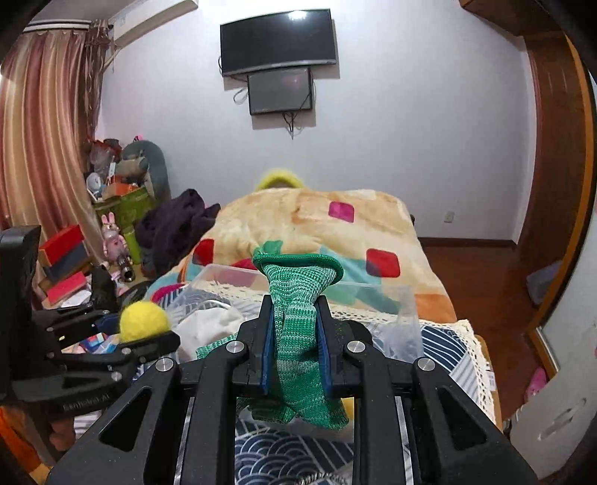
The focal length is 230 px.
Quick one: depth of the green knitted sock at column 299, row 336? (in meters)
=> about 0.095 meters
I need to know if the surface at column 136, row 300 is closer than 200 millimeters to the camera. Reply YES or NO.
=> NO
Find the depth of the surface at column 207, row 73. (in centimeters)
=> about 115.0 centimeters
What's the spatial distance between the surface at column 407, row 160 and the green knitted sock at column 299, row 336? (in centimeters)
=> about 153.6 centimeters
